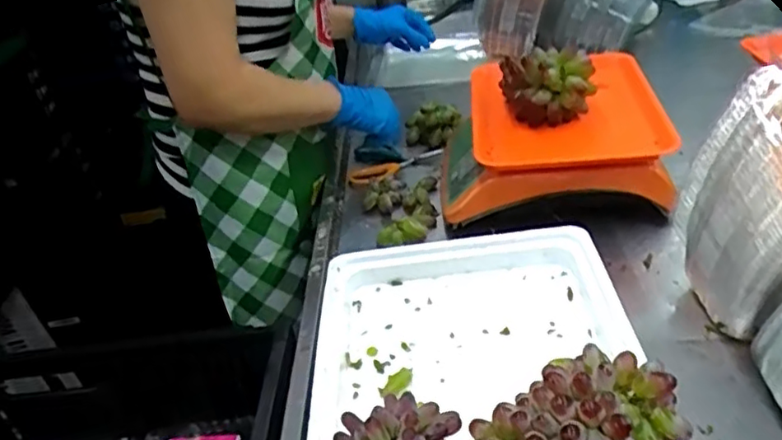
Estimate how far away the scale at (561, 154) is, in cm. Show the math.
Endpoints: (445, 146), (681, 145)
Actual size ≈ 31.5 cm
Size in the image = √((681 − 445)² + (146 − 145)²) = 236 px
Focal length ≈ 640 px
Distance from the camera = focal length × actual size / size in the image = 640 × 31.5 / 236 = 85.4 cm
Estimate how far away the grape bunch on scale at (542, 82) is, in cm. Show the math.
Endpoints: (499, 86), (596, 86)
Actual size ≈ 12.1 cm
Size in the image = 596 − 499 = 97 px
Distance from the camera = focal length × actual size / size in the image = 640 × 12.1 / 97 = 79.8 cm
